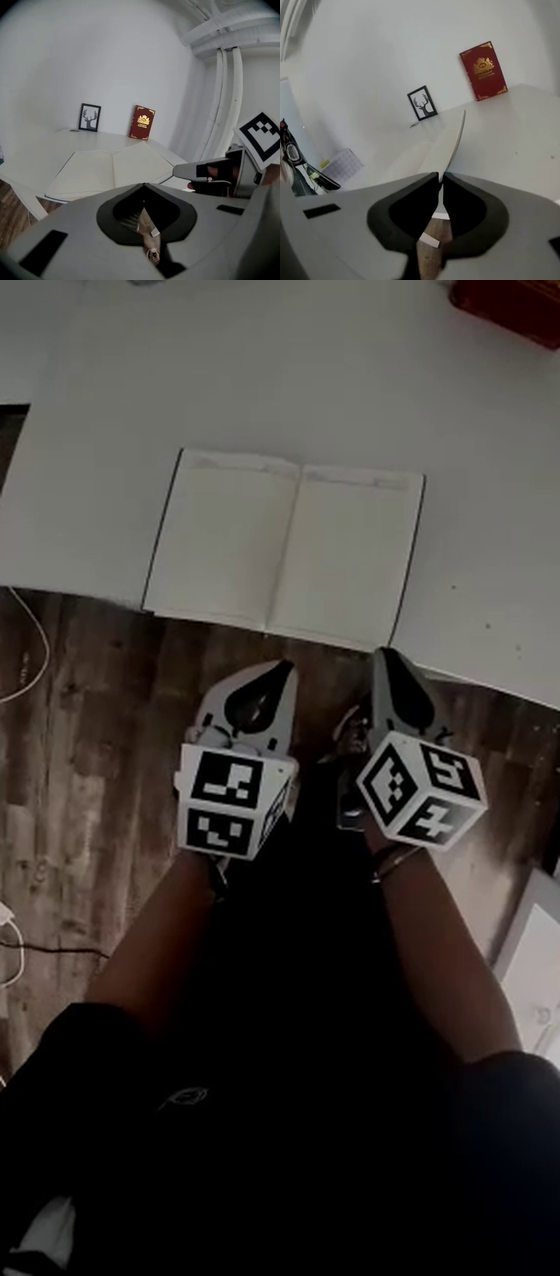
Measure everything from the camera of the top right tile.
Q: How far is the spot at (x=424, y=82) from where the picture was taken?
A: Around 0.634 m.
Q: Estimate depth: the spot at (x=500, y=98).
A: 0.396 m or so.
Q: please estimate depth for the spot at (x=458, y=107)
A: Maybe 0.593 m.
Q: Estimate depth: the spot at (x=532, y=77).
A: It's roughly 0.347 m from the lens.
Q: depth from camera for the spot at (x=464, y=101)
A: 0.590 m.
